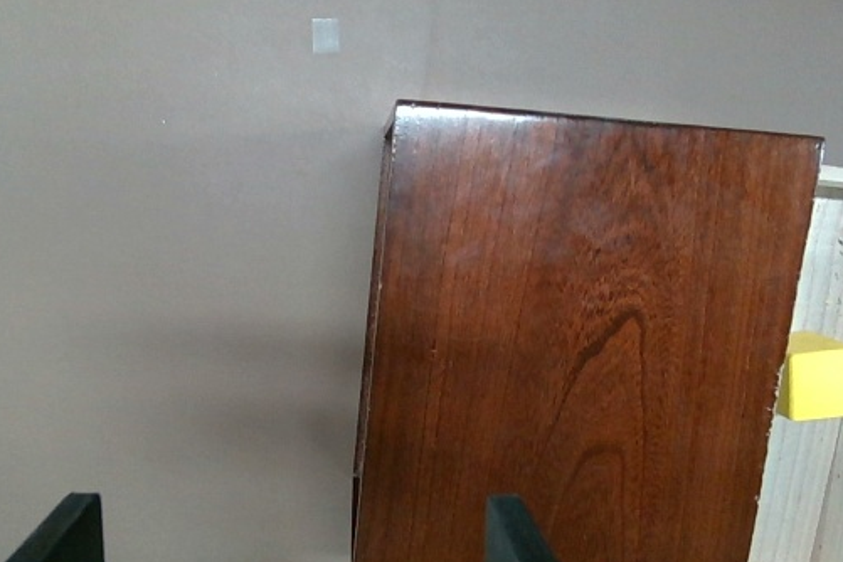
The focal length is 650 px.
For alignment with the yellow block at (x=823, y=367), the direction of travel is right.
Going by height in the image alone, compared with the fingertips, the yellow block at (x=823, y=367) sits higher.
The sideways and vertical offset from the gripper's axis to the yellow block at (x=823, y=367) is 344 mm to the right and 29 mm down.
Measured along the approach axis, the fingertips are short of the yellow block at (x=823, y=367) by 279 mm.
